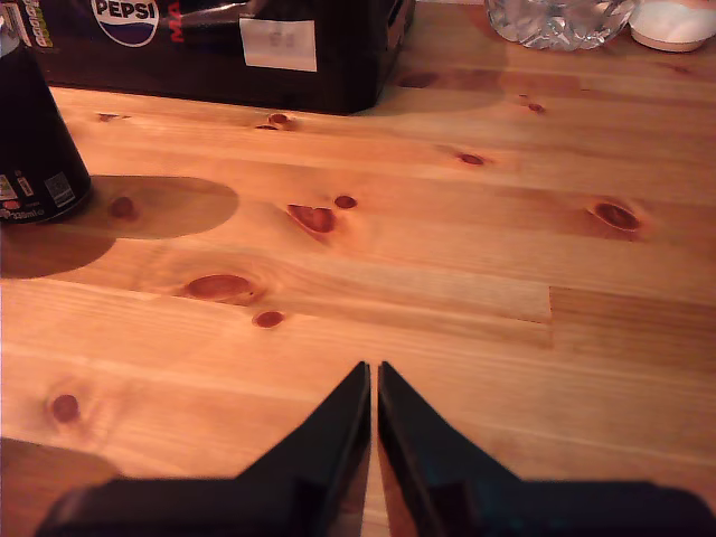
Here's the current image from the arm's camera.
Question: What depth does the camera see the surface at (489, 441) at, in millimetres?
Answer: 217

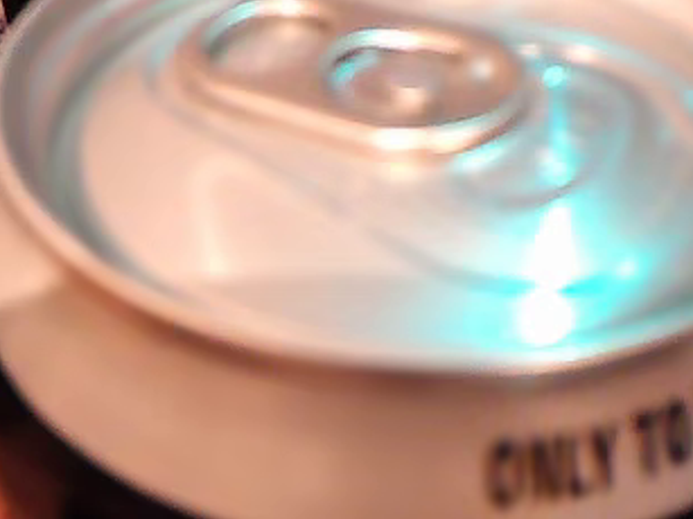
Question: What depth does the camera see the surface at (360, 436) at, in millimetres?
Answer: 49

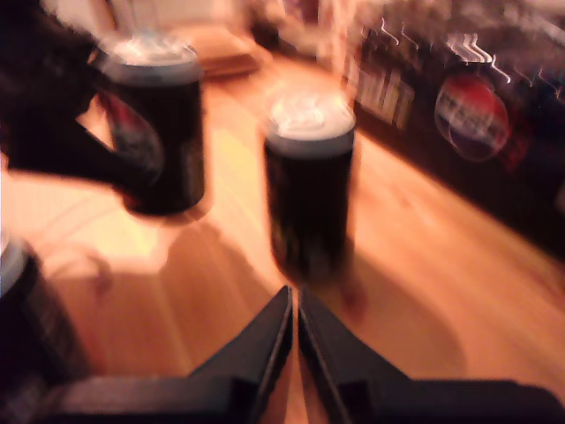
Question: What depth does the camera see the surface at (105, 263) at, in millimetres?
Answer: 306

